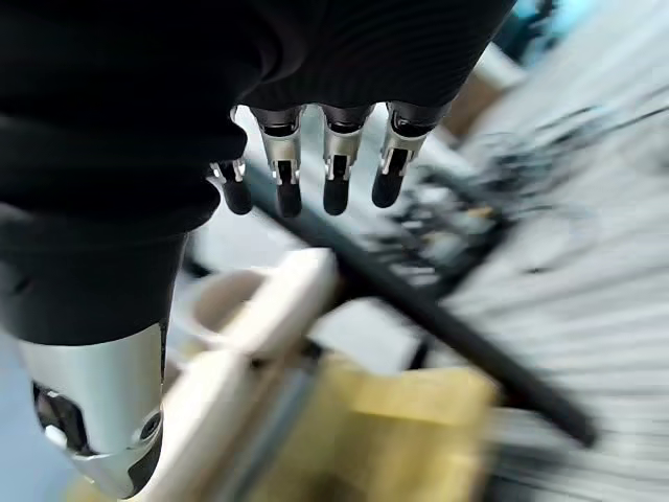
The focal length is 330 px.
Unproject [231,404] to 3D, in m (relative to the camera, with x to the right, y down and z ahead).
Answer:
(-0.050, 0.079, 0.190)

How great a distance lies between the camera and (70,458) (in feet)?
0.245

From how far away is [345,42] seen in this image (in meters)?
0.060

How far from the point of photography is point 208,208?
0.060 metres

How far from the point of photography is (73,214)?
0.151 ft

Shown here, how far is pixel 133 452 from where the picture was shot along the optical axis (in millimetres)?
78

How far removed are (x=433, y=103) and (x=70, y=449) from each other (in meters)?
0.114

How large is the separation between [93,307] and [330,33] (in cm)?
6.2

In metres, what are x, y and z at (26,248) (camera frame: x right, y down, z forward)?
(-0.042, -0.003, 0.047)

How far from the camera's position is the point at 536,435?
286mm

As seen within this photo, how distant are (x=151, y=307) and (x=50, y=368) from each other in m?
0.021

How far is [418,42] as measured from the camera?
2.42 inches

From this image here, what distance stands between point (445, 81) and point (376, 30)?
24mm

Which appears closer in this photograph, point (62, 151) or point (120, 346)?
point (62, 151)

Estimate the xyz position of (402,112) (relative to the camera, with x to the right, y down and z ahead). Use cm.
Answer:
(2.5, -4.6, 9.8)

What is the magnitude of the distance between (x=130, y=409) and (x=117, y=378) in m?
0.011

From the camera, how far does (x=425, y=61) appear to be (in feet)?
0.218

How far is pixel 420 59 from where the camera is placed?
0.066 m
